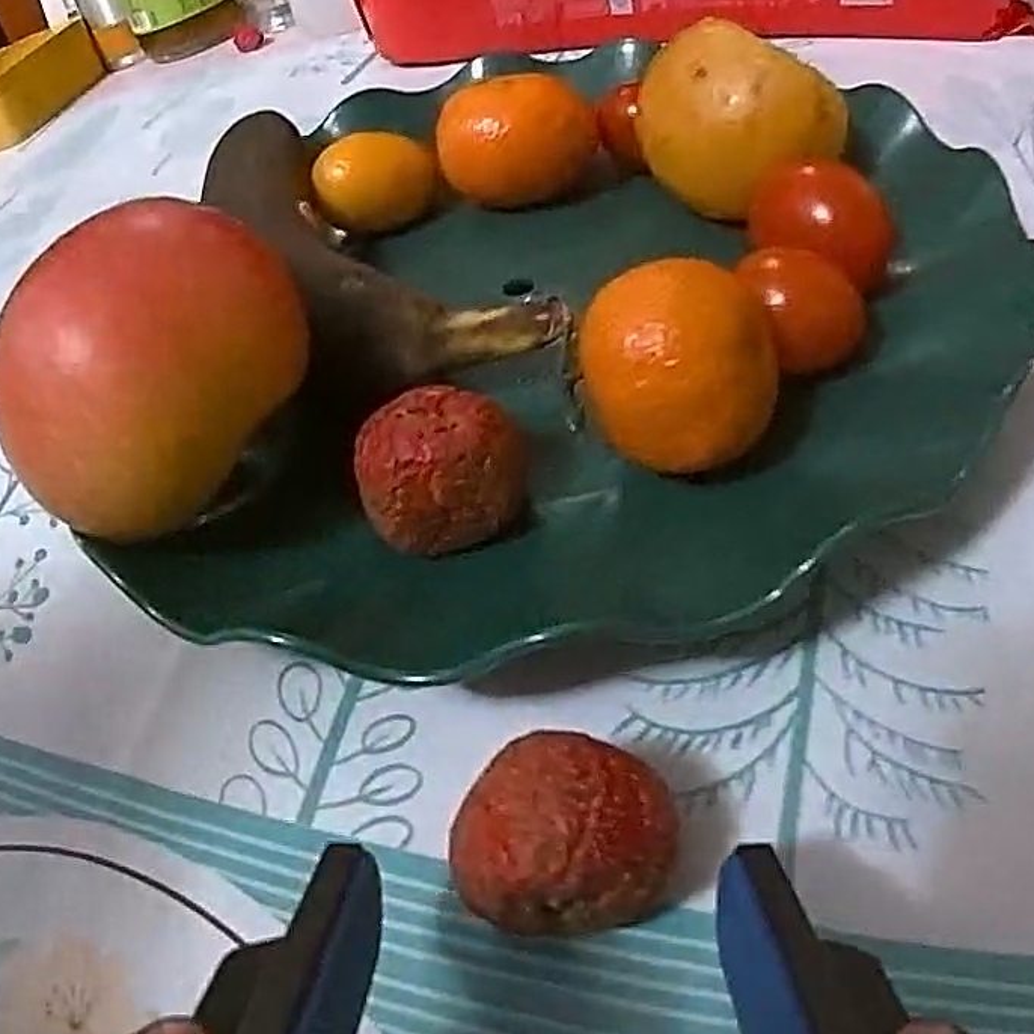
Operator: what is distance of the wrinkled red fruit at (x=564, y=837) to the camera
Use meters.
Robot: Estimated at 0.117 m.
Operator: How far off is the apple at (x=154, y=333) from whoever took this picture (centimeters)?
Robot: About 14.1 cm from the camera.
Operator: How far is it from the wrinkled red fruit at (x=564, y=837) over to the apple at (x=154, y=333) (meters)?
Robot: Roughly 0.106 m.
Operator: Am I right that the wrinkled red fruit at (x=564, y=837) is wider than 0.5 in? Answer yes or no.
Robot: yes
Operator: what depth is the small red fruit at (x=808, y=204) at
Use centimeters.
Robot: 18.7 cm, roughly.
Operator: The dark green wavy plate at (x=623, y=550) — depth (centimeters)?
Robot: 16.3 cm or so.
